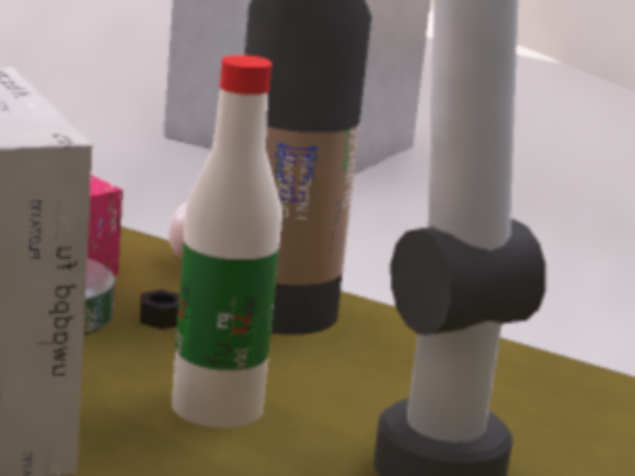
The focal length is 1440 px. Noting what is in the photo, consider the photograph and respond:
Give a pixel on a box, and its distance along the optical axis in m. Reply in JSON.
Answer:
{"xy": [1, 266], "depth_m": 0.773}

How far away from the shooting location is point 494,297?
0.816 metres

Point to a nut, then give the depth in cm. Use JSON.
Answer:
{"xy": [159, 310], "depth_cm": 104.3}

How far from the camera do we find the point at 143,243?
3.977 feet

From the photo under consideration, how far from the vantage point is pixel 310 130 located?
101.0cm

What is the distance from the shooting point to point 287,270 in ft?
3.426

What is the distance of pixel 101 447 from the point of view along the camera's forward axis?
87.3 cm

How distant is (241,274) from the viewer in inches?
34.62

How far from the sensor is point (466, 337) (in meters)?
0.830
